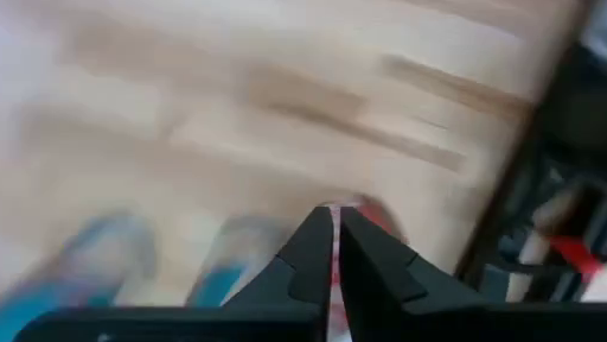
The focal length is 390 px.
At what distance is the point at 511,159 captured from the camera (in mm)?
240

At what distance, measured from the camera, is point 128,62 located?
226 mm

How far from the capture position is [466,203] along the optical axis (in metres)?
0.250

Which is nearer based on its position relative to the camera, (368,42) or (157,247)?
(368,42)

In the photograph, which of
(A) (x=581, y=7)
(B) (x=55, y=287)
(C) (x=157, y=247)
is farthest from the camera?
(C) (x=157, y=247)

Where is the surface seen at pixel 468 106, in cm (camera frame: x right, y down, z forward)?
(10.0, -3.9, 23.1)

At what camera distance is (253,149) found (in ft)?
0.790

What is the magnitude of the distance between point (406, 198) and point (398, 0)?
0.393 feet

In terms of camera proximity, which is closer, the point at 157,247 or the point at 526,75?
the point at 526,75

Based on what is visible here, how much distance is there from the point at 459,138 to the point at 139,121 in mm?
198

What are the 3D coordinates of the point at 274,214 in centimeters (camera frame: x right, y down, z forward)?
(-1.9, 2.8, 25.4)

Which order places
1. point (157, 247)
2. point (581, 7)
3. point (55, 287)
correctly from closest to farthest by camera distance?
point (55, 287)
point (581, 7)
point (157, 247)

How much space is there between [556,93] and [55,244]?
33.0cm

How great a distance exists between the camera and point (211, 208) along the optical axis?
25.3cm

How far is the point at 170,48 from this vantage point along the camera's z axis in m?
0.223

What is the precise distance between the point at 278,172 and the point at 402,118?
84 mm

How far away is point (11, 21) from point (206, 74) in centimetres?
11.7

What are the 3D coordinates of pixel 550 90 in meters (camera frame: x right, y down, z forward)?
(0.144, -0.047, 0.221)

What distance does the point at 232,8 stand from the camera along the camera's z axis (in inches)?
8.51

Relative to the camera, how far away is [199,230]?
258 mm

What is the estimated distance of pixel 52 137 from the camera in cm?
24.0

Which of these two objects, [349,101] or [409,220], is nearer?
[349,101]

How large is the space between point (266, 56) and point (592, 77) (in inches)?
6.99
